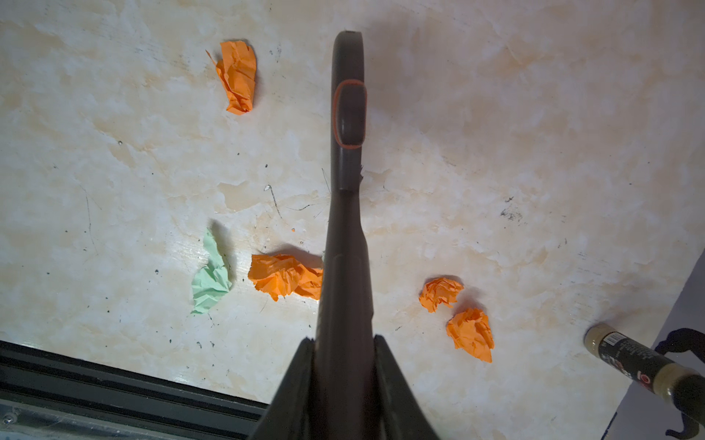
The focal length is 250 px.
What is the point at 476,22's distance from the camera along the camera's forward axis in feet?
0.798

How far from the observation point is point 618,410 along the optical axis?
34.2 cm

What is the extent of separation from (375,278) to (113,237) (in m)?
0.275

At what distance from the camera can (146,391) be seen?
283 millimetres

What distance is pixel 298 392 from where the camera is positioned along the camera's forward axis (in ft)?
0.220

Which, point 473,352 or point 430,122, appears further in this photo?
point 473,352

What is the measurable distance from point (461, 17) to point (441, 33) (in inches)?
0.95

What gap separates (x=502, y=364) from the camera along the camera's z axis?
1.019 ft

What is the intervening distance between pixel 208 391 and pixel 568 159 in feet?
1.573

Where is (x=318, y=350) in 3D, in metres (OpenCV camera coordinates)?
(-0.007, 0.042, 0.078)

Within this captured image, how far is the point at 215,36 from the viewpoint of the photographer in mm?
228

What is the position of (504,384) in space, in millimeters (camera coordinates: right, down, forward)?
(208, 210, 316)

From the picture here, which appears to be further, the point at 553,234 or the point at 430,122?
the point at 553,234

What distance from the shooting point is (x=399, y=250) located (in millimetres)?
276

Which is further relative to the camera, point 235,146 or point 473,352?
point 473,352

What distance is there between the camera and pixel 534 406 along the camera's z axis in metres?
0.325

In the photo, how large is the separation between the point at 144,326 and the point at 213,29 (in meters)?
0.295

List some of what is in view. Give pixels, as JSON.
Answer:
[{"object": "brush", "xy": [345, 228]}]
